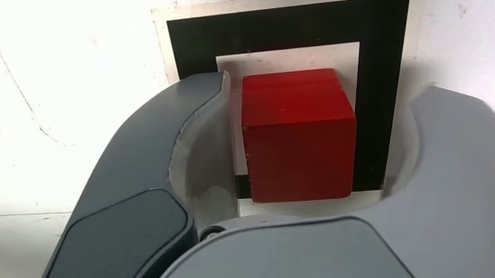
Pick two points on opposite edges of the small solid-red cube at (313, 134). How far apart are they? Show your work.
True span ≈ 4.0 cm
Edge pixels: (244, 140), (355, 131)
Apparent span = √((355 − 244)² + (140 − 131)²) = 111 px
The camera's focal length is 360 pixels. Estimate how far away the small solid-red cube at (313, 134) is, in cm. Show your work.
Depth = focal length × true span ÷ apparent span = 360 × 4.0 ÷ 111 = 13.0 cm
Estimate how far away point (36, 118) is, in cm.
17.8
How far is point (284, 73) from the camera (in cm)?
15.7
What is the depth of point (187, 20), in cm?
14.7
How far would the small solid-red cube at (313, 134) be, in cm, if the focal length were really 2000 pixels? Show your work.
Depth = focal length × true span ÷ apparent span = 2000 × 4.0 ÷ 111 = 72.1 cm
